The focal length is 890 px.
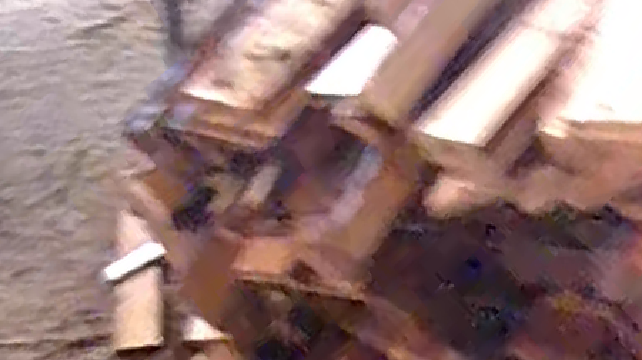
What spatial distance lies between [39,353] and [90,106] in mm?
719

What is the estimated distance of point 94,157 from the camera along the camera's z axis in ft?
7.08

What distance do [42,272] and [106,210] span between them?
251 millimetres

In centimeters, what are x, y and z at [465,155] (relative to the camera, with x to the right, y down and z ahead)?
(12.2, -2.1, 75.2)

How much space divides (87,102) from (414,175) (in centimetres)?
158.3

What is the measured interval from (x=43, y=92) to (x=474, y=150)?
177.2 centimetres

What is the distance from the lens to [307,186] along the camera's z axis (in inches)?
35.45

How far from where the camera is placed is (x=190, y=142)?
96.6cm

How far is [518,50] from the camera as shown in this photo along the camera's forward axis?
2.637 ft

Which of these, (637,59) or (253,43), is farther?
(253,43)

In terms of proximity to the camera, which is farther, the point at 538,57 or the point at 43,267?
the point at 43,267

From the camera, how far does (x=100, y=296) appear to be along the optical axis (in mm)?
1778

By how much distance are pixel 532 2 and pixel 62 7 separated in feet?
6.52

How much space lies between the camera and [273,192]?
0.91 m

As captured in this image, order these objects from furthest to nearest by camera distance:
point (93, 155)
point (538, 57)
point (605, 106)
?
point (93, 155) > point (538, 57) > point (605, 106)

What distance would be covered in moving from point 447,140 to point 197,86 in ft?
1.08

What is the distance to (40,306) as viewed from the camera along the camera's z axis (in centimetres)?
180.4

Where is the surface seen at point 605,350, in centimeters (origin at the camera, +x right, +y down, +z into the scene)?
(29.9, 17.9, 94.5)

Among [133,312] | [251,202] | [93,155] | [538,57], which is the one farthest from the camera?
[93,155]

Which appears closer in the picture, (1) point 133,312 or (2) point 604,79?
(2) point 604,79

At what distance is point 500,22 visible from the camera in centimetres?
84.2

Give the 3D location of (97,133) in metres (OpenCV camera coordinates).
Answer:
(-0.549, -0.114, 2.176)

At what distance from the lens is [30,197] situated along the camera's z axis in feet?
6.76
